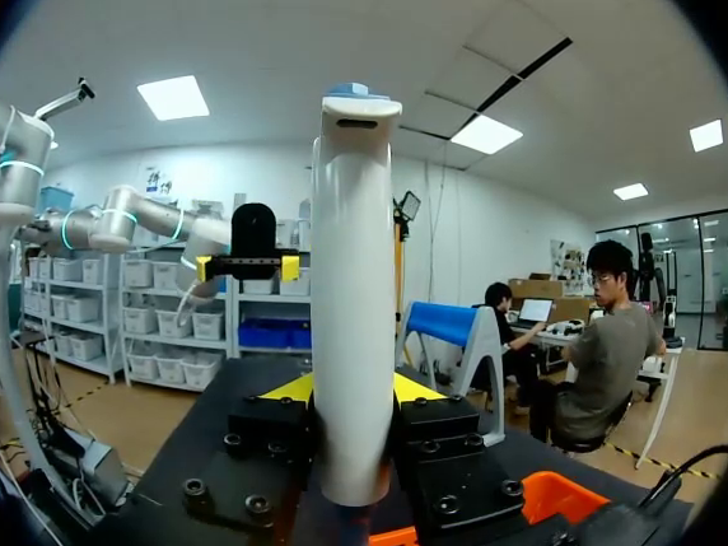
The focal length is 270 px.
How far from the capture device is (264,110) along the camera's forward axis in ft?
6.675

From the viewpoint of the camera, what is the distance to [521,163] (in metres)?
2.809

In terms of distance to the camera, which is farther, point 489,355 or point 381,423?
point 489,355

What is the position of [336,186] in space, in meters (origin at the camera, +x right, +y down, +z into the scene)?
(-0.007, -0.023, 0.070)

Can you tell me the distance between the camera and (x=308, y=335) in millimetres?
2081

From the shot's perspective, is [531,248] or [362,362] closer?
[362,362]

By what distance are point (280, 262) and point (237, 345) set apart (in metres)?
1.952

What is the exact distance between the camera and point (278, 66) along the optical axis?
1.487 m

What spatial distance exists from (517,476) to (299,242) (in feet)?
7.145

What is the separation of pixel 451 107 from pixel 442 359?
106.22 inches

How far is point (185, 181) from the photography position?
93.38 inches

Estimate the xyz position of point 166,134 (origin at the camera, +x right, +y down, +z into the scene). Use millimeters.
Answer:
(-2158, -1549, 2064)

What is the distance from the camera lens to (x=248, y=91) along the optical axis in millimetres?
1726

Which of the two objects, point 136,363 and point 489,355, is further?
point 136,363

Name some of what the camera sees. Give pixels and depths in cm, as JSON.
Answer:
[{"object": "pipette", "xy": [353, 273], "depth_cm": 7.1}]

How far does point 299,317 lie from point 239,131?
208.5 cm

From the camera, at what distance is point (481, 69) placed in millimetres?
1414

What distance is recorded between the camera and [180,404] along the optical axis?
1668 mm
